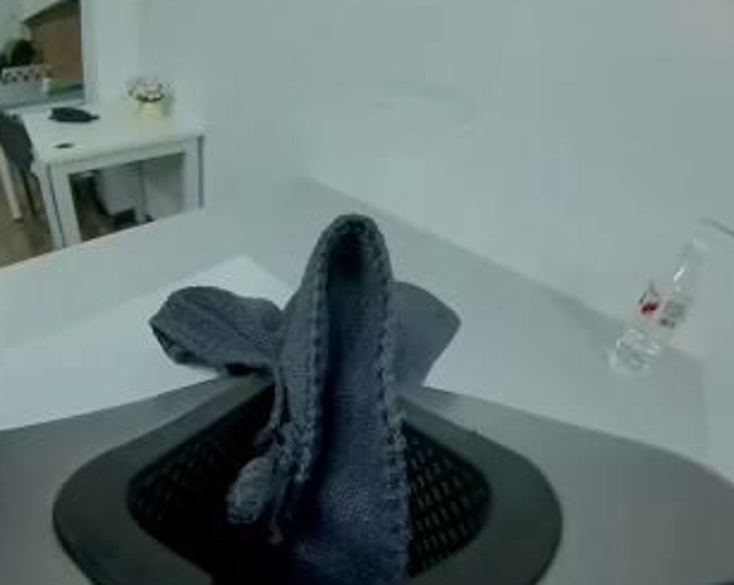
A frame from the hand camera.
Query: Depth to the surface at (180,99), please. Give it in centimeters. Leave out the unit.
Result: 117.9
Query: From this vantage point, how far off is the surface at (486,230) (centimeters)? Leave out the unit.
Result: 72.2
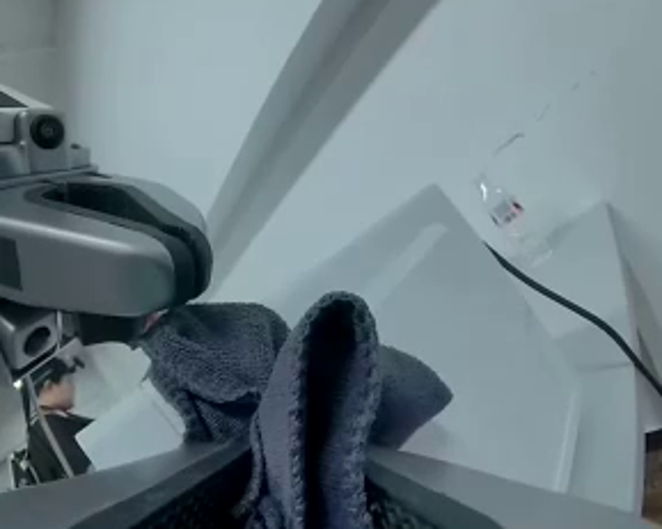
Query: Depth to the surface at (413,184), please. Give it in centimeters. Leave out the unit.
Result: 92.8
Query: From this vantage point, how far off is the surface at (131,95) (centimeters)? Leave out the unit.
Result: 123.0
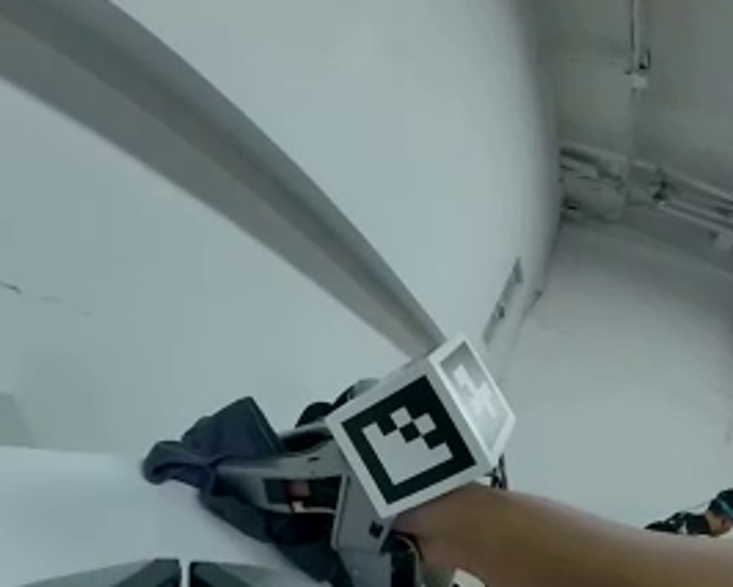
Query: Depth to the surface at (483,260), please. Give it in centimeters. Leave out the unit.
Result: 236.6
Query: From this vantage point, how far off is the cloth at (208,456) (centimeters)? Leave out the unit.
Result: 27.2
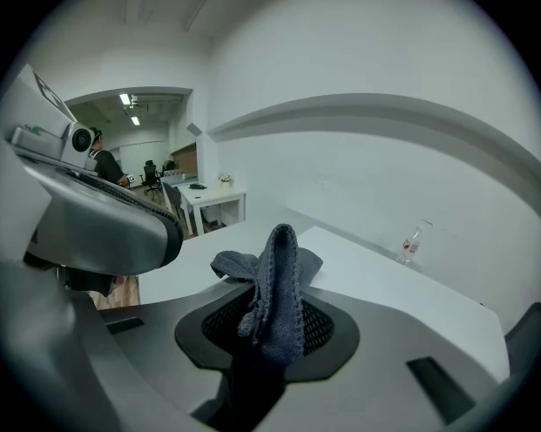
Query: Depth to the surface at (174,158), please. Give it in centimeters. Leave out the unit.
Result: 443.9
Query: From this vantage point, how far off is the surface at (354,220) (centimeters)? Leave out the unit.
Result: 71.0
